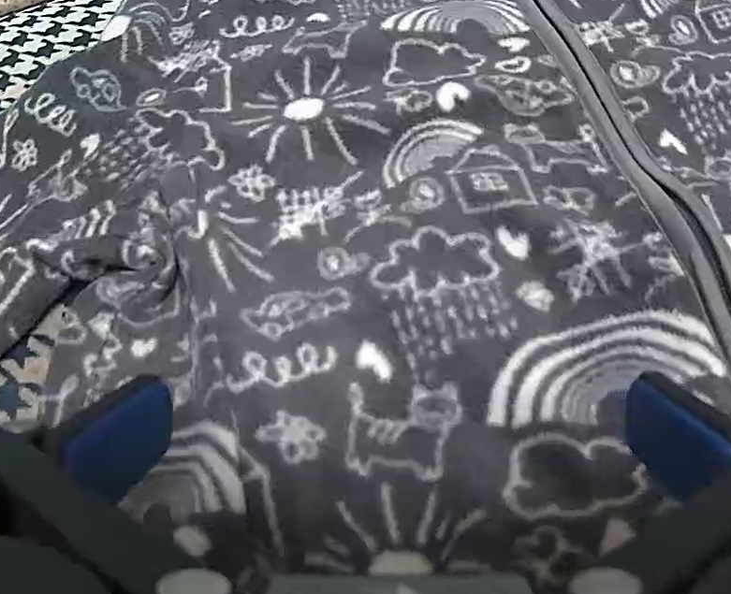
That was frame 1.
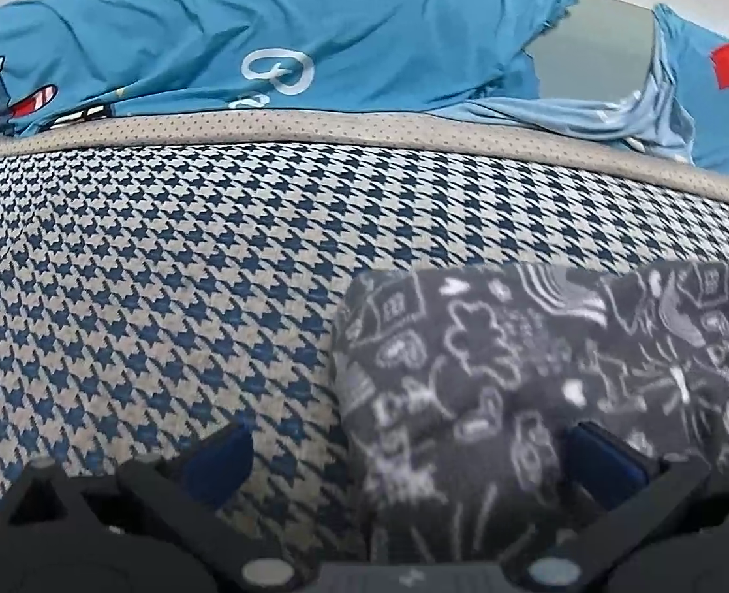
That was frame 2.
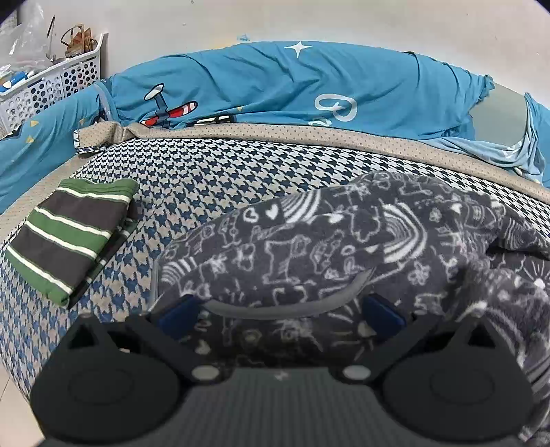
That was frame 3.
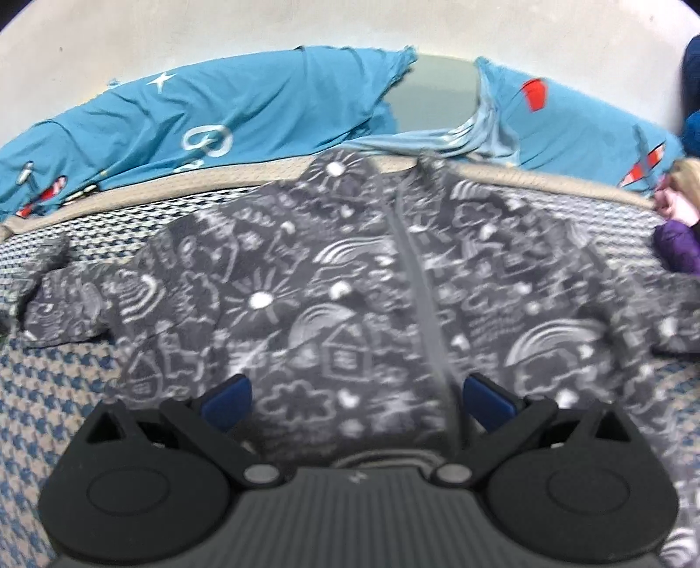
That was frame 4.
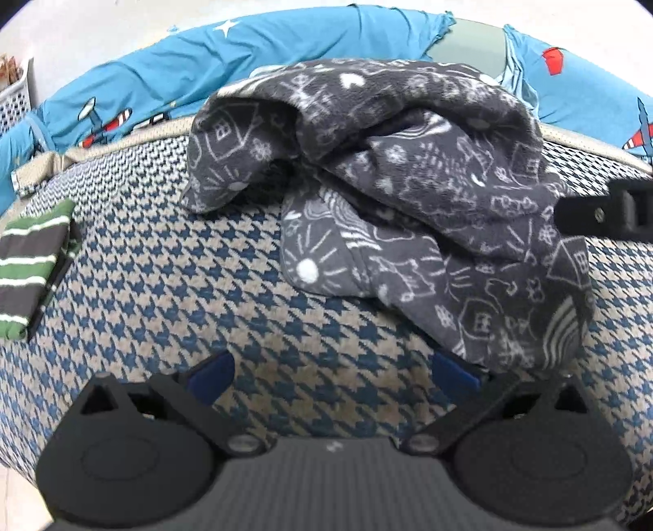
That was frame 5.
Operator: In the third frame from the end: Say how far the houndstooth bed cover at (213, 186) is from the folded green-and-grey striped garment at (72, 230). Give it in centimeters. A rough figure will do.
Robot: 20 centimeters
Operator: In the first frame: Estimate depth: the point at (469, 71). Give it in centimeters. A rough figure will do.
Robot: 27 centimeters
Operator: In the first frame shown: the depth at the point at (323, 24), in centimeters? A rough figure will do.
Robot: 30 centimeters
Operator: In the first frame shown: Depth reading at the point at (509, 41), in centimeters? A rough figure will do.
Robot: 28 centimeters
